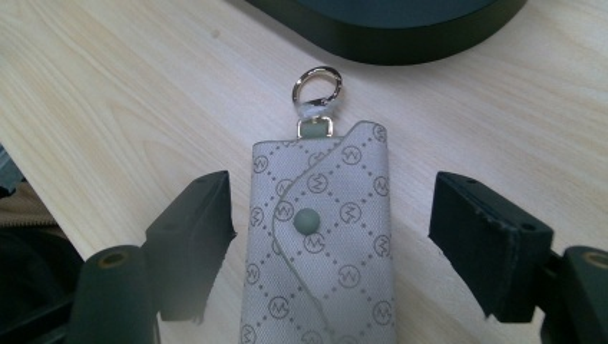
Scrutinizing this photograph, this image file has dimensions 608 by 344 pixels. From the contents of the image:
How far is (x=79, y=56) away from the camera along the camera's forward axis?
222 mm

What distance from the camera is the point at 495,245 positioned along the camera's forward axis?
0.068m

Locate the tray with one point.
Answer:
(400, 43)

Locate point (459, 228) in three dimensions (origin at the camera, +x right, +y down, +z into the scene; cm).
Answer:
(4.1, 1.5, 8.1)

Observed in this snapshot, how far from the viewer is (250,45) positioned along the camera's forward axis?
0.628 feet

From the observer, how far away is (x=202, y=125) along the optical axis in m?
0.183

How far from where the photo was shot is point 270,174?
0.142 m

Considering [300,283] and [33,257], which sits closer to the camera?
[300,283]

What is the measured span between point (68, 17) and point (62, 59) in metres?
0.038

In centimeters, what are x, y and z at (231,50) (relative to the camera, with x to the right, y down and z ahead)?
(-4.5, -7.5, 19.4)

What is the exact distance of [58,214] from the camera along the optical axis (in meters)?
0.188

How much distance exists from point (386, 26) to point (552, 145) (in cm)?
9.3

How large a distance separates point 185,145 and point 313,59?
0.293 feet

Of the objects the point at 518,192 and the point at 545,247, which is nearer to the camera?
the point at 545,247

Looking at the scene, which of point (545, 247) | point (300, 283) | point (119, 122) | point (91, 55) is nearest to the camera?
point (545, 247)

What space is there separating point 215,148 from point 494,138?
14.3cm

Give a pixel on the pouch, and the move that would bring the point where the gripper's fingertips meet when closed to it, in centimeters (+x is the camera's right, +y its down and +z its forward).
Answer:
(323, 251), offset (-0.1, 2.5, 1.0)

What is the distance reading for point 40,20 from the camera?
0.797ft

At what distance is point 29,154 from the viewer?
8.17 inches
